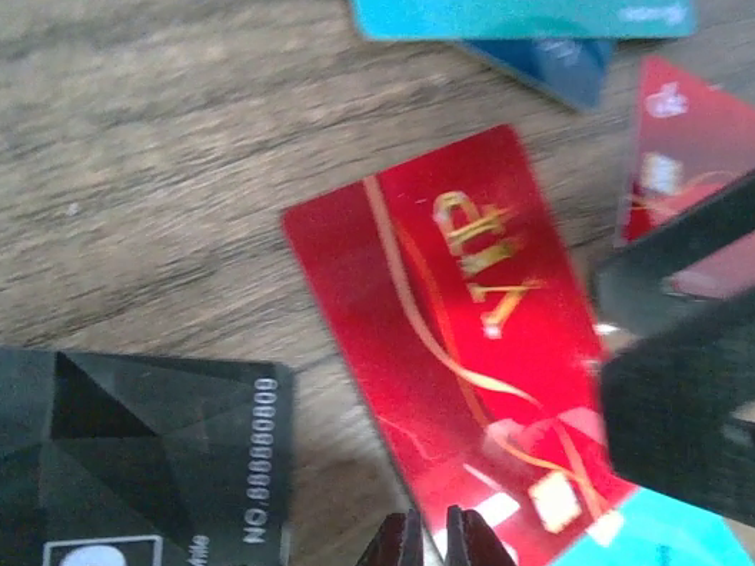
Q: If this photo were flipped top-to-bottom, on which side of centre would the dark blue card at pixel 566,67 be: right or left?
A: Right
Q: Scanning the photo from the right edge inward, does the teal VIP card at pixel 395,15 show up earlier than the dark blue card at pixel 566,67?
A: No
